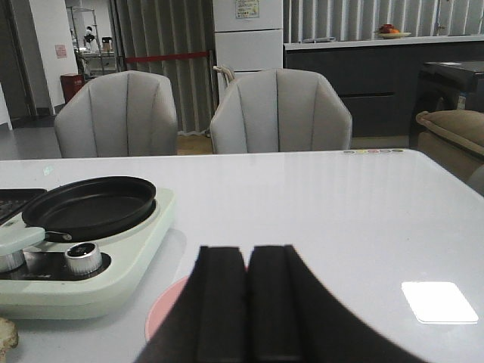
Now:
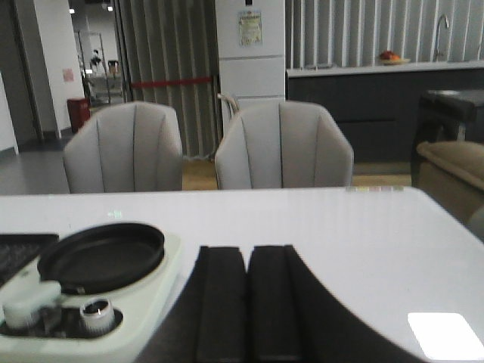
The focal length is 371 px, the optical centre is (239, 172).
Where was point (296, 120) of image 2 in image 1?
[293, 87]
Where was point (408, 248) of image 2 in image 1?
[407, 203]
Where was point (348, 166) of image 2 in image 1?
[346, 132]
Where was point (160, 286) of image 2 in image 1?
[150, 233]
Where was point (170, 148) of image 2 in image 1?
[164, 116]
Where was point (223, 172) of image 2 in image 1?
[219, 138]
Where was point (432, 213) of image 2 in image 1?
[431, 172]
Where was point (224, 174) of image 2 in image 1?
[219, 141]
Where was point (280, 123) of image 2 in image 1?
[277, 90]
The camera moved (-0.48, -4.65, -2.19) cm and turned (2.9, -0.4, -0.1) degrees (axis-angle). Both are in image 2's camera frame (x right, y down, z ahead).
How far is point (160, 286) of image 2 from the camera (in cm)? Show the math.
Same point in image 1: (150, 233)
Lens distortion: small
With the camera's turn undone = (150, 233) rotated by (-2.9, 0.4, 0.1) degrees = (152, 252)
Shift in y = 252 − 286 = -34 px
Pixels from centre = 252 − 172 = 80 px
Depth = (focal length × move down − pixels from centre × move ahead) / shift = (371 × (-4.65) − 80 × (-2.19)) / (-34) = (-1725.15 − (-175.2)) / (-34) = -1549.95 / (-34) = 45.6 cm
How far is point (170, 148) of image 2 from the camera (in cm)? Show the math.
Same point in image 1: (164, 116)
Lens distortion: small
With the camera's turn undone = (164, 116) rotated by (-2.9, 0.4, 0.1) degrees = (167, 135)
Shift in y = 135 − 148 = -13 px
Pixels from centre = 135 − 172 = -37 px
Depth = (focal length × move down − pixels from centre × move ahead) / shift = (371 × (-4.65) − (-37) × (-2.19)) / (-13) = (-1725.15 − 81.03) / (-13) = -1806.18 / (-13) = 138.9 cm
